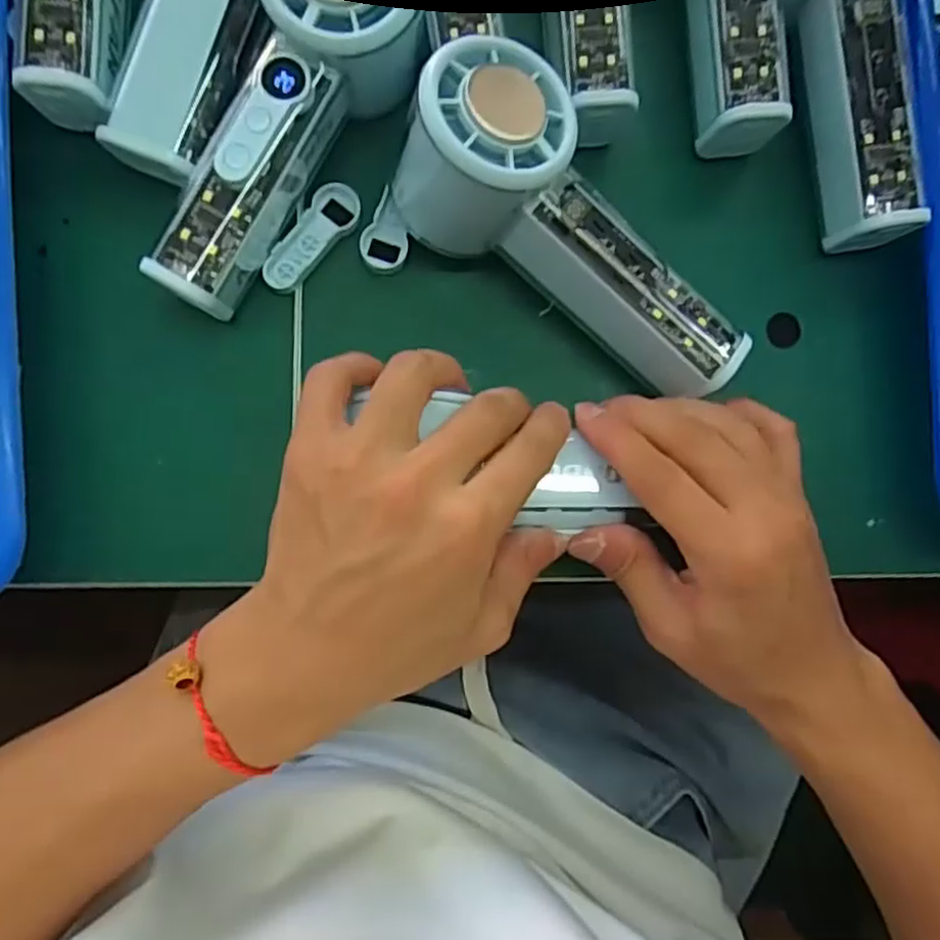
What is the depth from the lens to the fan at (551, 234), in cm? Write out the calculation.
Edges: (441, 45), (697, 396)
Real size across the view ≈ 16.5 cm
Size in the image = sqrt((697 - 441)^2 + (396 - 45)^2) = 434 px
Focal length ≈ 720 px
Distance from the camera = focal length * real size / size in the image = 720 * 16.5 / 434 = 27.4 cm
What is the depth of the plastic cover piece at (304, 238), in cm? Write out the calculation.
Edges: (351, 188), (274, 291)
Real size across the view ≈ 5.3 cm
Size in the image = sqrt((351 - 274)^2 + (291 - 188)^2) = 129 px
Distance from the camera = focal length * real size / size in the image = 720 * 5.3 / 129 = 29.6 cm
